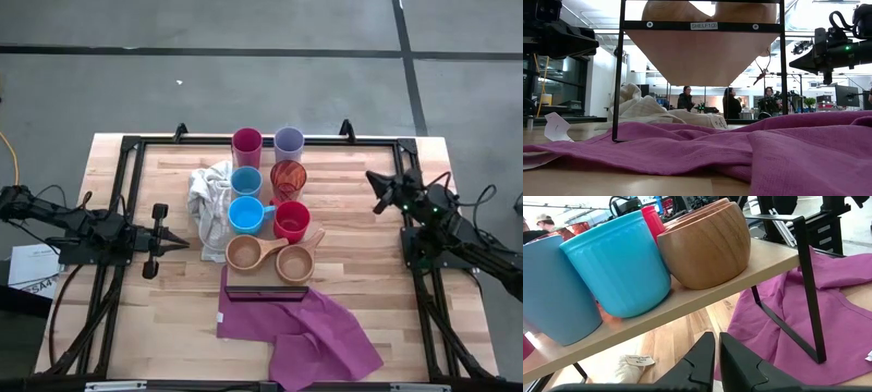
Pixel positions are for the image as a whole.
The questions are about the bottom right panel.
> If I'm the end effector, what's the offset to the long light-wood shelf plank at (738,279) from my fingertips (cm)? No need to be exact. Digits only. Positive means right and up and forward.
(3, 1, 10)
